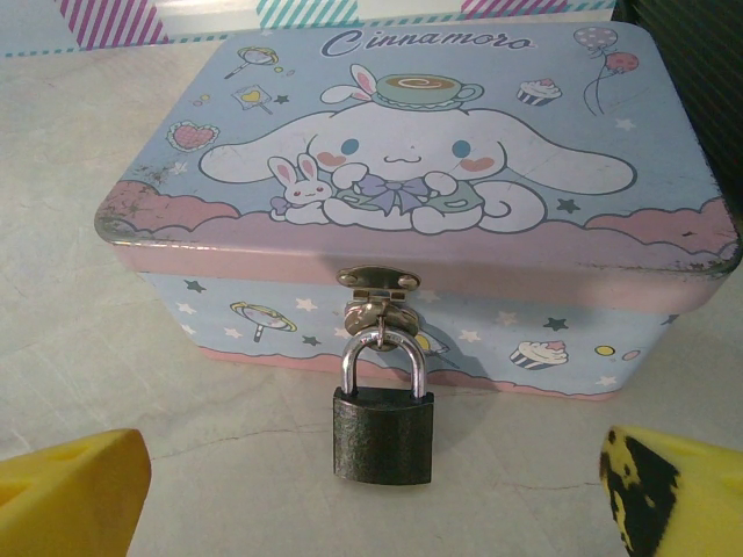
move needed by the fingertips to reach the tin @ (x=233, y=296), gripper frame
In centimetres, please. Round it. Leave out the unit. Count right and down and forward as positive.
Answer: [-4, 0, 6]
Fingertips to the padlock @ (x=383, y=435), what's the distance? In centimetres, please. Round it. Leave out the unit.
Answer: 5
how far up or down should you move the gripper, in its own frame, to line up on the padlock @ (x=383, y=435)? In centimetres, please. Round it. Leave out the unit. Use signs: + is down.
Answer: 3
